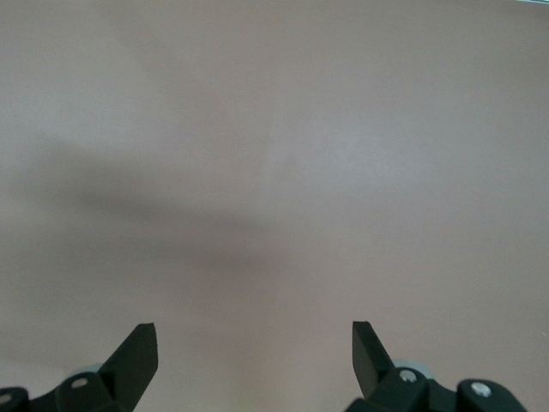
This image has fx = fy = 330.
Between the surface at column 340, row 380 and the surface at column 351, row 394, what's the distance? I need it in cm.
3.6
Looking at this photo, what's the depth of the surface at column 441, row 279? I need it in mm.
620
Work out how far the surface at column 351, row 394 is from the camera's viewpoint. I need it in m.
0.658
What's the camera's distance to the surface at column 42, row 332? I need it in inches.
27.6
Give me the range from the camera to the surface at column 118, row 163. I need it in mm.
648
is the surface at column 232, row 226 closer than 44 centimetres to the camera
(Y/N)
N.
